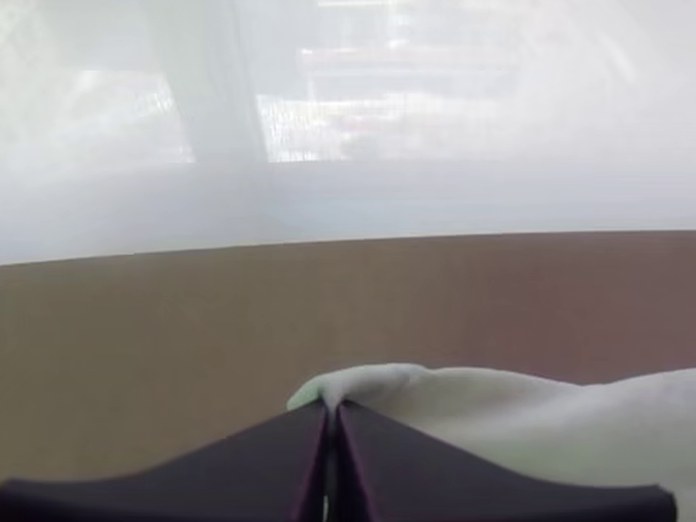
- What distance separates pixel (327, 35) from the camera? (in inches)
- It's roughly 16.1 inches from the lens.
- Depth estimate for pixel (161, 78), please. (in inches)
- 16.9 inches from the camera.
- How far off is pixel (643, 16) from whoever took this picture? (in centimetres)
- The camera is 37.4 centimetres from pixel (643, 16).
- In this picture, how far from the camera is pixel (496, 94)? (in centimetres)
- Roughly 46.5 centimetres from the viewpoint.
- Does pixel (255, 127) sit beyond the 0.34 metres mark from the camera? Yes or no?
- Yes.
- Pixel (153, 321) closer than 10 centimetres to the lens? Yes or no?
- No.
